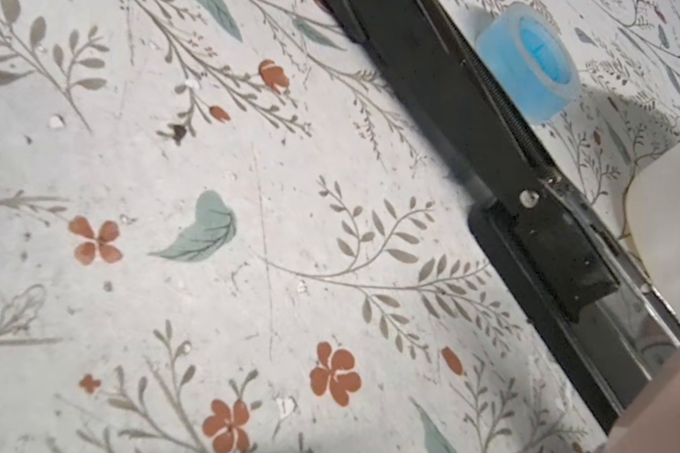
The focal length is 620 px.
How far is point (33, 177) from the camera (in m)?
0.138
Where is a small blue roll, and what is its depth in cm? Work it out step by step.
Position in the image: (519, 47)
Endpoints: (497, 17), (564, 108)
Size in the image = sqrt((564 - 497)^2 + (108 - 17)^2) = 113 px
True size: about 4.9 cm
Distance = focal length * true size / size in the image = 620 * 4.9 / 113 = 26.9 cm
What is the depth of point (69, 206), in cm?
14.0
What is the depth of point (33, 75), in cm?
14.9
